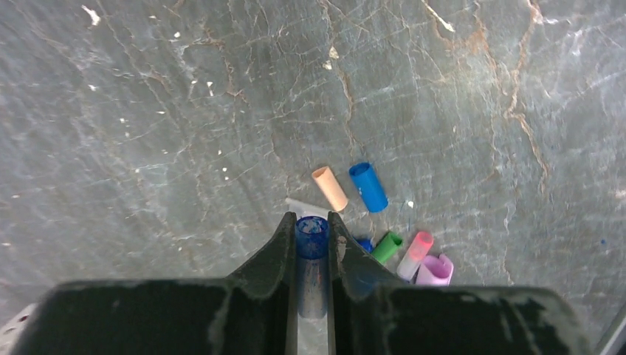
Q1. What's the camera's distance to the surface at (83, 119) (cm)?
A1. 22.4 centimeters

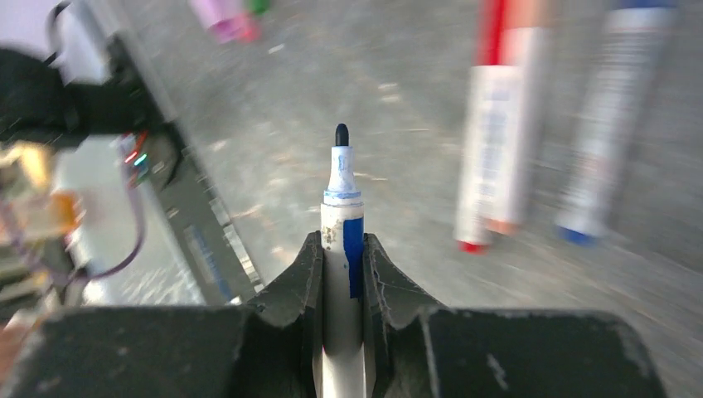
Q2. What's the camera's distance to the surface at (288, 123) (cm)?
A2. 26.9 centimeters

